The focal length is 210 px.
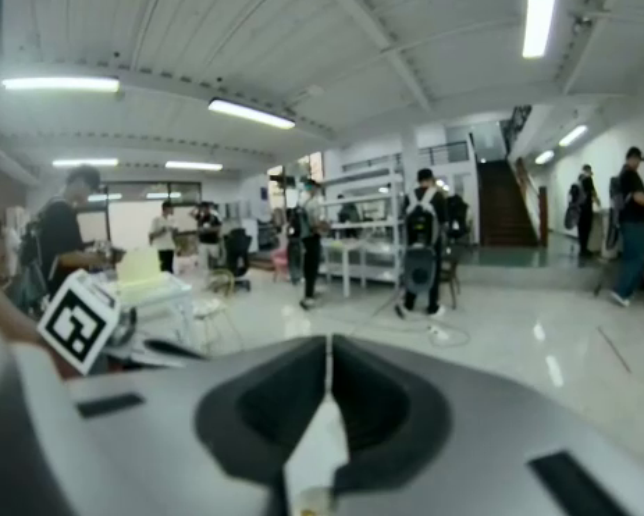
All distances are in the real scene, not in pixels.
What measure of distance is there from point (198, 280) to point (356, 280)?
3218 mm

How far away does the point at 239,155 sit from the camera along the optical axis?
4118 millimetres

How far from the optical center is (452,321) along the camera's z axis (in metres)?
1.874

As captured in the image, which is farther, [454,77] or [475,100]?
[475,100]

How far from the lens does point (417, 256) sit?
6.213 ft

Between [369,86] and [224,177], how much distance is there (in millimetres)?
3943

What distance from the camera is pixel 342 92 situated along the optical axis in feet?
7.554

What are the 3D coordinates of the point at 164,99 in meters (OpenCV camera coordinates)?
(-2.065, -1.968, 1.869)

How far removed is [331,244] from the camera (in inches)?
118.41

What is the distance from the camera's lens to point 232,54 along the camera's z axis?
1.409 meters

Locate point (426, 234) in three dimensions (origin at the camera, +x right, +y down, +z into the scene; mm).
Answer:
(996, -212, 1846)

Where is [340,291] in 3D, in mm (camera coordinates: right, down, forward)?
(271, 506, 3128)

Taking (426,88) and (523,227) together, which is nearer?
(426,88)

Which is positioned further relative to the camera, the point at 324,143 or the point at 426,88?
the point at 324,143

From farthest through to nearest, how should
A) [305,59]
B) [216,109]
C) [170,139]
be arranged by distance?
1. [170,139]
2. [216,109]
3. [305,59]

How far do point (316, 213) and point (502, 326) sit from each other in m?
2.326

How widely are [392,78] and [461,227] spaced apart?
2843 mm

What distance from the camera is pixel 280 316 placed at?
8.200 ft

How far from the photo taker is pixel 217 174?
4.555 metres

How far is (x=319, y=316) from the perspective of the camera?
2.412 metres

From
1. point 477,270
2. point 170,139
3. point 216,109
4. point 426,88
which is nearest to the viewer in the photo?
point 216,109

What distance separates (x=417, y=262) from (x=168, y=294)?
2.021 meters

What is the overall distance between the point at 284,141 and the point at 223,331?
3705mm
